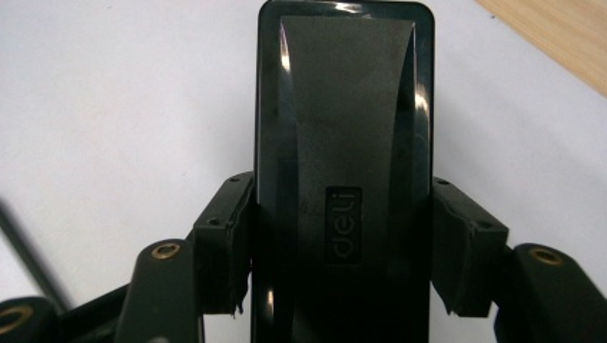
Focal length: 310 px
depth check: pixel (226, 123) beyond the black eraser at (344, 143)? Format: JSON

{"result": true}

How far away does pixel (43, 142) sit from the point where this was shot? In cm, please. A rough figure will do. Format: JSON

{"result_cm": 15}

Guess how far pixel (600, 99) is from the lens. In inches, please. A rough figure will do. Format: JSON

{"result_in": 6}

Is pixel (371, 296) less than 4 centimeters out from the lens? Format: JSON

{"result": false}

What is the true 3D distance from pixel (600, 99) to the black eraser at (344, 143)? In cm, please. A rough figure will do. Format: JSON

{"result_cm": 16}

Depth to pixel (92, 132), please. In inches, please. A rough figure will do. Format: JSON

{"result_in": 6}

